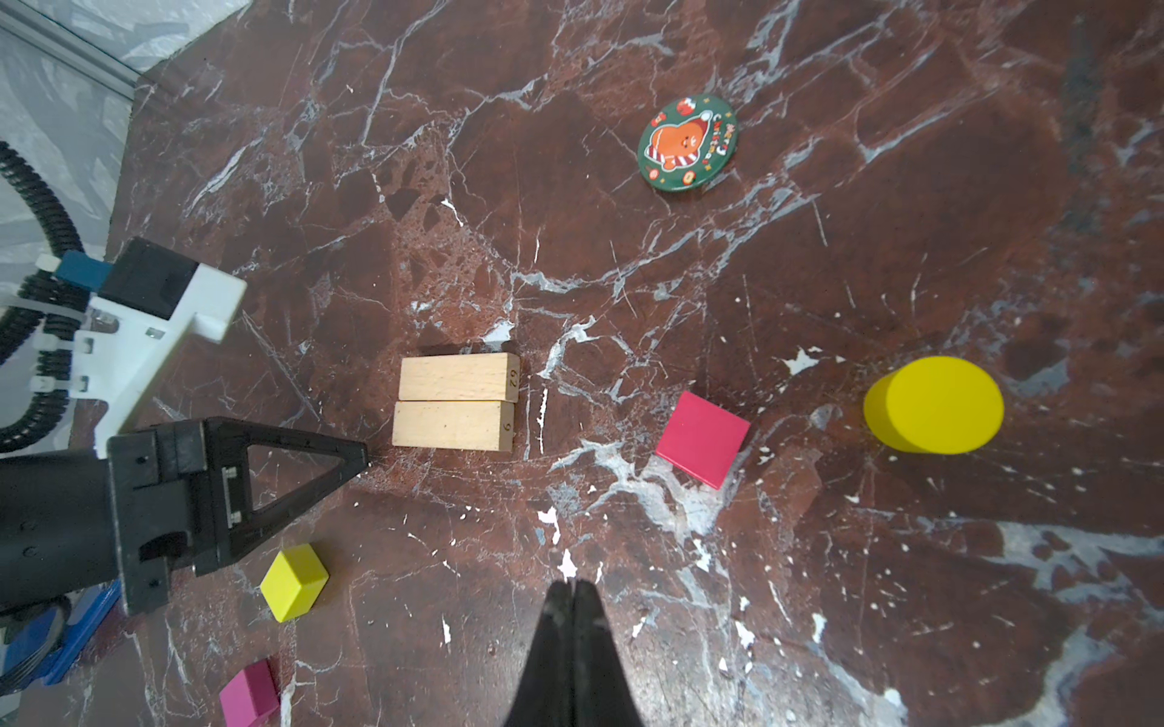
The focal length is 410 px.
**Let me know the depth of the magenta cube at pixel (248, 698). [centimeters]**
about 26.1 centimeters

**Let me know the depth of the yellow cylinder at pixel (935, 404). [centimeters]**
about 13.5 centimeters

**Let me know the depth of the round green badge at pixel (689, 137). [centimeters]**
about 20.6 centimeters

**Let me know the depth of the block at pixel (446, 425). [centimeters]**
about 23.2 centimeters

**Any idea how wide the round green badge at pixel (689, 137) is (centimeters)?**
about 4.8 centimeters

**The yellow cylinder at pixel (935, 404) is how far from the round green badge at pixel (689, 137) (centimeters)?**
about 15.1 centimeters

